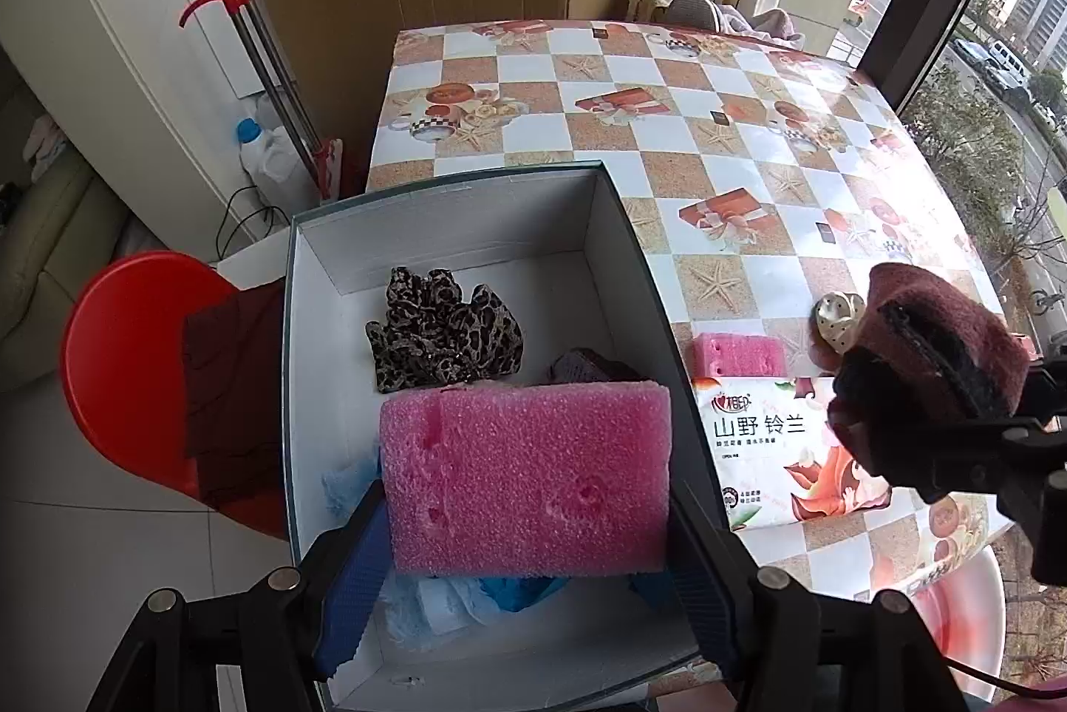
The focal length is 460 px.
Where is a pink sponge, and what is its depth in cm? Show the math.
Position in the image: (548, 480)
Edges: (385, 483), (667, 477)
Size in the image = √((667 - 385)² + (483 - 477)²) = 282 px
Physical size ≈ 6.7 cm
Distance from the camera = focal length × physical size / size in the image = 460 × 6.7 / 282 = 10.9 cm
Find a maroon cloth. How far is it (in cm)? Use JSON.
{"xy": [233, 343], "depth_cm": 55.8}
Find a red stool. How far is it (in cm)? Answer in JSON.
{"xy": [146, 316], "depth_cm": 44.9}
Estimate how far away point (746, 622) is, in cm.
6.5
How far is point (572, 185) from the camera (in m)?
0.28
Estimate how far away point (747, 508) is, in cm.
22.7
